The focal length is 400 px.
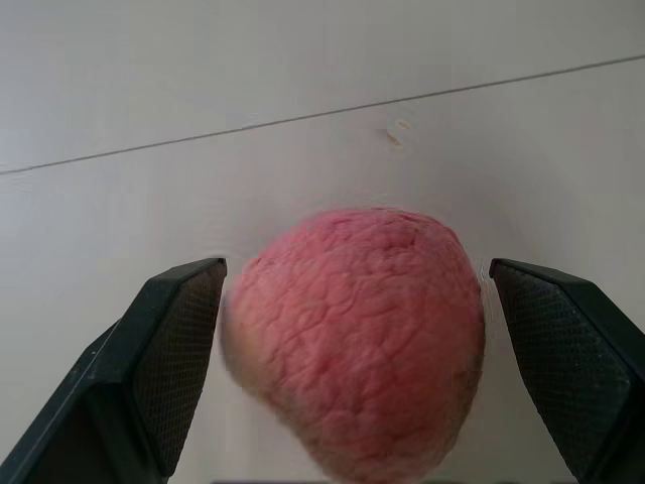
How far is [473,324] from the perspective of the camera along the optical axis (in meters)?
0.079

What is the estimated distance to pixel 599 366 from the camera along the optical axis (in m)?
0.062

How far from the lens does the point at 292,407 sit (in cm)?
6.9

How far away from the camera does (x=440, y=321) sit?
0.072 m

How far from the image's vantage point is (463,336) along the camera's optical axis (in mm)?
75

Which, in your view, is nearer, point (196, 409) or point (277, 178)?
point (196, 409)

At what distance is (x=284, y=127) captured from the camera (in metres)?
0.163

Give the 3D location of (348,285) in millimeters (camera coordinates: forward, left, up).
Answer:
(73, -5, -8)

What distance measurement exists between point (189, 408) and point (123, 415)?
0.065ft

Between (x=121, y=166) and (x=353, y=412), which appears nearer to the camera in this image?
(x=353, y=412)

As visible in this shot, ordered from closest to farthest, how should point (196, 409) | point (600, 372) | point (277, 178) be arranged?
point (600, 372)
point (196, 409)
point (277, 178)

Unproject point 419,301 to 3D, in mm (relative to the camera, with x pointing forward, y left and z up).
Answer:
(72, -17, -11)

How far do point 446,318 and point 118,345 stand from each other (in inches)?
2.20

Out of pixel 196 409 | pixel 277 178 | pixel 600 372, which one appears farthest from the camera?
pixel 277 178

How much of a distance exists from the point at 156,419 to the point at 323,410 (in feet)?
0.088

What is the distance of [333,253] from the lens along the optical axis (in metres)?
0.078

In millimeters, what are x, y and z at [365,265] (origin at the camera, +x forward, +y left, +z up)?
(75, -8, -4)

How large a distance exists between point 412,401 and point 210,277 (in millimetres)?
51

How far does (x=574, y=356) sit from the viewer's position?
2.66 inches

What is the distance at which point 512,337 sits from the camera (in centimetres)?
9.0

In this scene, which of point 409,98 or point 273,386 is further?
point 409,98

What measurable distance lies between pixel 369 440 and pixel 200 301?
0.043m

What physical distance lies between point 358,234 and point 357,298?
0.015 m
